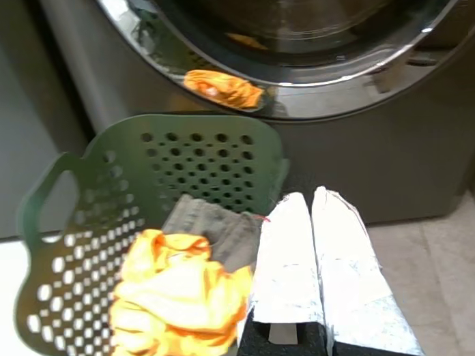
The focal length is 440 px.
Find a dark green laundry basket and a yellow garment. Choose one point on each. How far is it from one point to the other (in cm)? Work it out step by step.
Dark green laundry basket: pixel (164, 155), depth ≈ 71.2 cm
Yellow garment: pixel (221, 87), depth ≈ 61.6 cm
Difference across the image ≈ 13.1 cm
Depth difference = 71.2 - 61.6 = 9.6 cm
Total distance = √(difference across the image² + depth difference²) = √(13.1² + 9.6²) = 16.2 cm
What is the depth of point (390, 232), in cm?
88.8
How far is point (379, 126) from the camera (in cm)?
69.2
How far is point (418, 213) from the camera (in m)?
0.87
